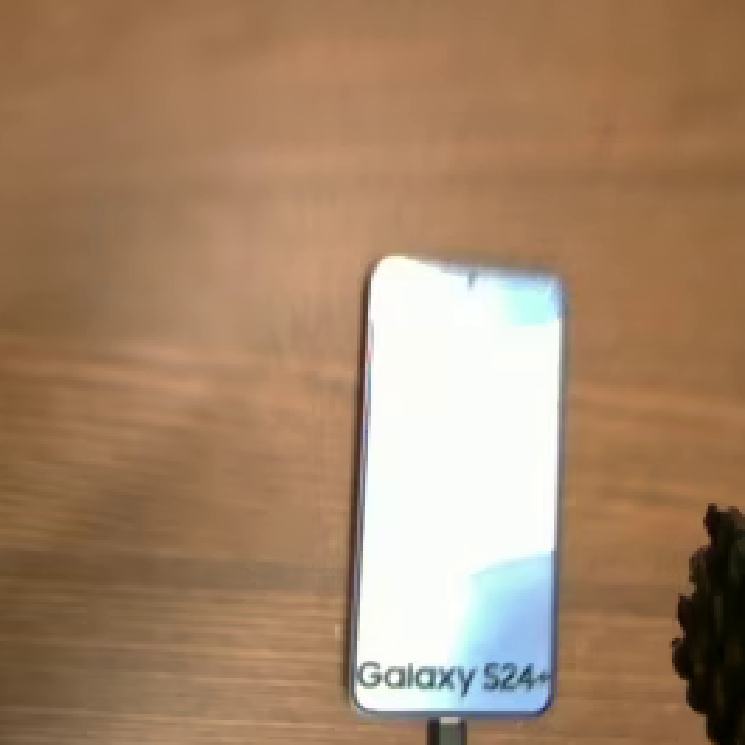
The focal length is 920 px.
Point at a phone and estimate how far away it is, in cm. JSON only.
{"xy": [465, 414], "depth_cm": 34.1}
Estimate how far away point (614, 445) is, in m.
0.352
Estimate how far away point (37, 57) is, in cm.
33.5
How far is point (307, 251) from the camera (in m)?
0.342
